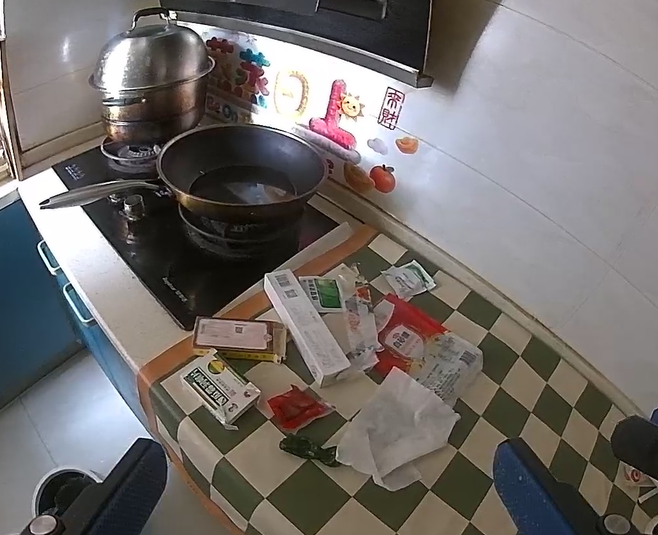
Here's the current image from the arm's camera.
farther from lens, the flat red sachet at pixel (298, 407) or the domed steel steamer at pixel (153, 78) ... the domed steel steamer
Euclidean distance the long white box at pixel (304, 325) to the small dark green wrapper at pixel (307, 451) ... 0.21 metres
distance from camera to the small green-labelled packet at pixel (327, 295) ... 0.71 metres
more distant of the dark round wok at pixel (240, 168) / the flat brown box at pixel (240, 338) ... the dark round wok
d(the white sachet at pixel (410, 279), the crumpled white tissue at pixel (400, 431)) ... 0.33 metres
